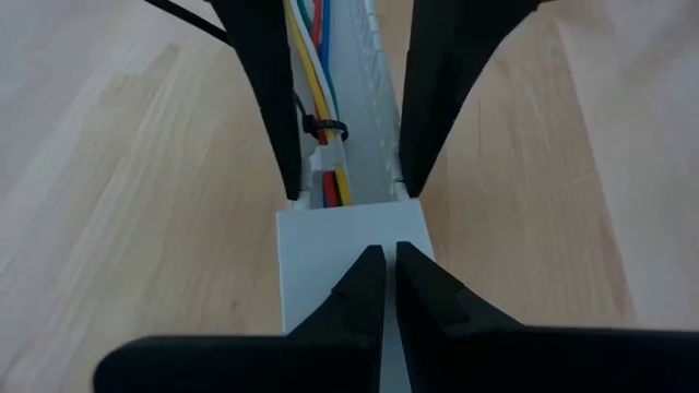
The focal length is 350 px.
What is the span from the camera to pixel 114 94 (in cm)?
20.4

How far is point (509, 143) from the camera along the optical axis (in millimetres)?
203

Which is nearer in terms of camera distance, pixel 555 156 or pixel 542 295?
pixel 542 295

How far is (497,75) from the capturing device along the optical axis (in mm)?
229

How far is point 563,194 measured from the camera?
18.8cm

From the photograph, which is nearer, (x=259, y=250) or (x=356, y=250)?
(x=356, y=250)

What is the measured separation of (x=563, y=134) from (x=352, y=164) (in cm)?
13.2

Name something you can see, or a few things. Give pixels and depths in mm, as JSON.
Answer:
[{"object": "flat white cover", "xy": [344, 257], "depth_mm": 111}]

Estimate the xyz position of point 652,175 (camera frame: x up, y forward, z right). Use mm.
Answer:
(14, 198, 170)

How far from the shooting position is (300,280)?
0.351ft

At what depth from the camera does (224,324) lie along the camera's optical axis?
146 millimetres

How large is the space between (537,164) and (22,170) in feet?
0.89

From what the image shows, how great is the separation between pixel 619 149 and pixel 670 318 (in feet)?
0.32

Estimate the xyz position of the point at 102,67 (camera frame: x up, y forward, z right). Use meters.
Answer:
(0.082, 0.214, -0.153)

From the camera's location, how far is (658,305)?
0.528ft

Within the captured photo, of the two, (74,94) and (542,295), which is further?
(74,94)

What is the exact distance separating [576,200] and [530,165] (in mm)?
29

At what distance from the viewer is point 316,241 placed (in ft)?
0.37
